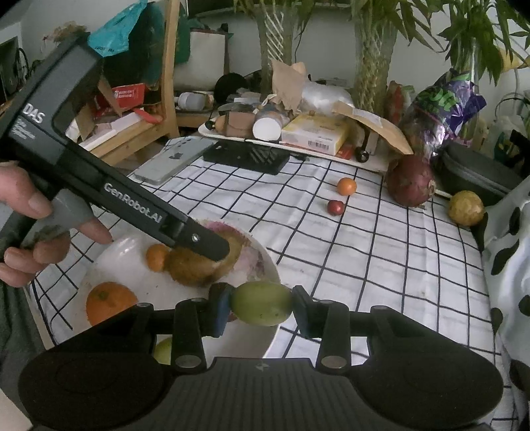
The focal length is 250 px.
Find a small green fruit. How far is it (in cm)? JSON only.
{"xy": [262, 307], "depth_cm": 12.6}
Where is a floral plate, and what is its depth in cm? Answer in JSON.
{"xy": [265, 262], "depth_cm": 23.0}
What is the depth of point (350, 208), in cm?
32.8
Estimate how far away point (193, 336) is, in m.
0.069
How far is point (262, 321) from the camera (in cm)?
12.7
